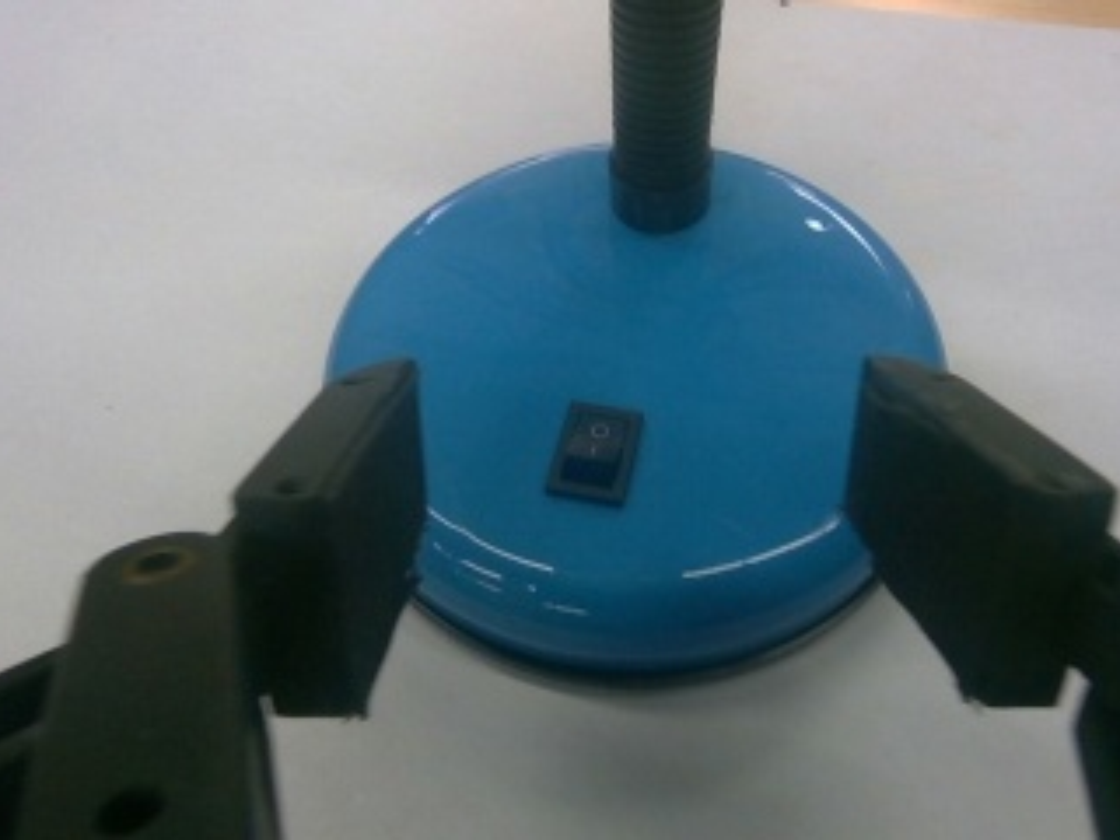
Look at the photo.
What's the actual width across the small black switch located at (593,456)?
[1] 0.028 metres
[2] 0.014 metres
[2]
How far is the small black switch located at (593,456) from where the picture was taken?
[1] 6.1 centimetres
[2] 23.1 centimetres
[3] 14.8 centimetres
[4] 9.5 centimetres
[3]
